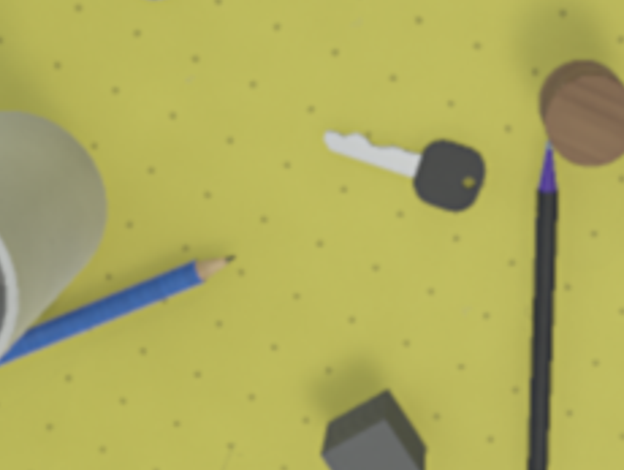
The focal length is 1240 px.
Operator: Between the point at x=468, y=455 and the key at x=424, y=169, how far is it in millimetres? Spell it out.
Robot: One hundred ten millimetres
Operator: The block at x=375, y=452 — depth in millimetres? Spell it out.
Robot: Four hundred thirty-one millimetres
Operator: between the cylinder at x=587, y=112 and the point at x=153, y=205 which is further from camera
Robot: The point at x=153, y=205
Operator: How far away from the viewer does the pen at x=541, y=332 sit in millimetres? Spell it out.
Robot: Four hundred thirty-two millimetres
Operator: How far from the camera would you say the key at x=424, y=169 is in millimetres? Spell it out.
Robot: Four hundred twenty-five millimetres
Operator: Where along the depth axis is the point at x=614, y=66, counting from the camera in millimetres? Spell it out.
Robot: Four hundred eleven millimetres
